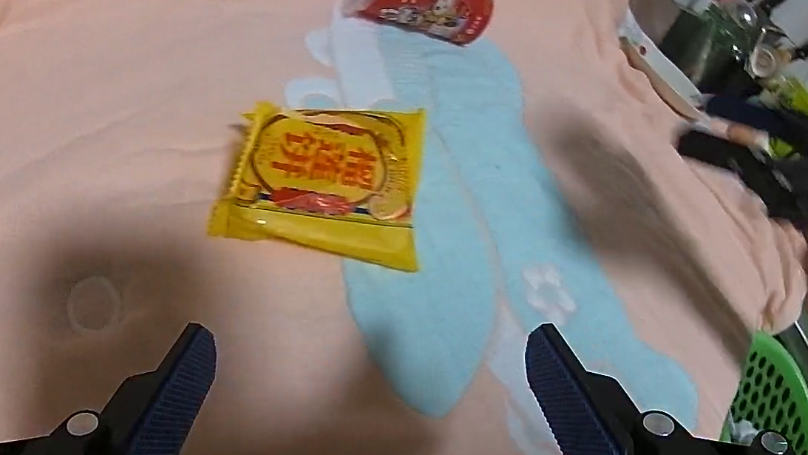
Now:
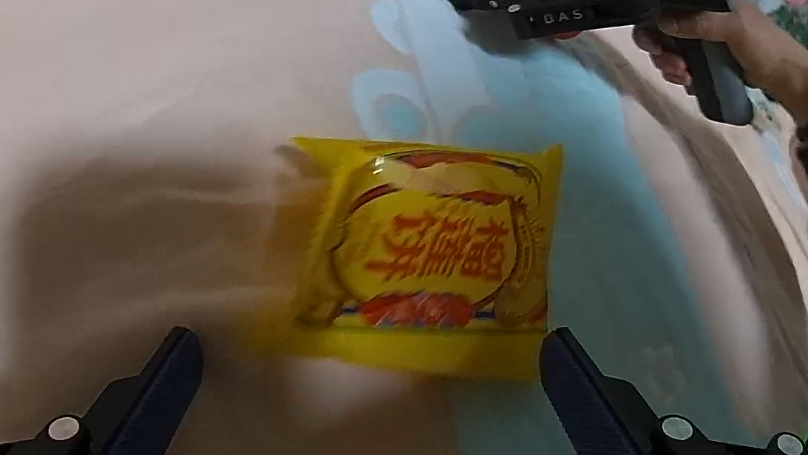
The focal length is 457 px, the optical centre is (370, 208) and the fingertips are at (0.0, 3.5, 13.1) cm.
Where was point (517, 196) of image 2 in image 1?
[377, 132]
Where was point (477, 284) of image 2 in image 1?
[354, 190]
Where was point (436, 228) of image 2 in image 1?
[316, 146]
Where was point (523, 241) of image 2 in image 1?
[389, 166]
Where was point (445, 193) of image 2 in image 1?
[318, 123]
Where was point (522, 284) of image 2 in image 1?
[389, 193]
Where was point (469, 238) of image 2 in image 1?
[343, 157]
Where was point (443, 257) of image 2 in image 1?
[325, 167]
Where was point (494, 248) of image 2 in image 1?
[366, 168]
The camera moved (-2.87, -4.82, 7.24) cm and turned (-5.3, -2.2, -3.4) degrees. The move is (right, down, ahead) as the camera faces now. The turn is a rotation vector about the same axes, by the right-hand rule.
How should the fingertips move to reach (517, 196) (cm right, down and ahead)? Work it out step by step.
Same point in image 1: (377, 132)
Lens distortion: small
With the camera's turn undone = (377, 132) rotated by (5.3, 2.2, 3.4) degrees = (401, 89)
Parallax in x = 401 - 517 = -116 px
Pixels from centre = 401 - 370 = 31 px
Depth = (focal length · move right - pixels from centre · move ahead) / parallax = (457 · (-2.87) - 31 · 7.24) / (-116) = (-1311.59 - 224.44) / (-116) = -1536.03 / (-116) = 13.2 cm
Right of the camera ≈ 4.4 cm
Down from the camera ≈ -0.3 cm
Offset = (right, down, depth) - fingertips = (4.4, -0.3, 13.2) - (0.0, 3.5, 13.1) = (4.4, -3.8, 0.1) cm
Between the fingers? no
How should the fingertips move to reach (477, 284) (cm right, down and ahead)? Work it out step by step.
Same point in image 1: (354, 190)
Lens distortion: small
With the camera's turn undone = (354, 190) rotated by (5.3, 2.2, 3.4) degrees = (374, 147)
Parallax in y = 147 - 284 = -137 px
Pixels from centre = 147 - 208 = -61 px
Depth = (focal length · move down - pixels from centre · move ahead) / parallax = (457 · (-4.82) - (-61) · 7.24) / (-137) = (-2202.74 - (-441.64)) / (-137) = -1761.1 / (-137) = 12.9 cm
Right of the camera = (x - centre x) · depth / focal length = (477 - 370) · 12.9 / 457 = 3.0 cm
Down from the camera = (y - centre y) · depth / focal length = (284 - 208) · 12.9 / 457 = 2.1 cm
Offset = (right, down, depth) - fingertips = (3.0, 2.1, 12.9) - (0.0, 3.5, 13.1) = (3.0, -1.4, -0.2) cm
Between the fingers? maybe
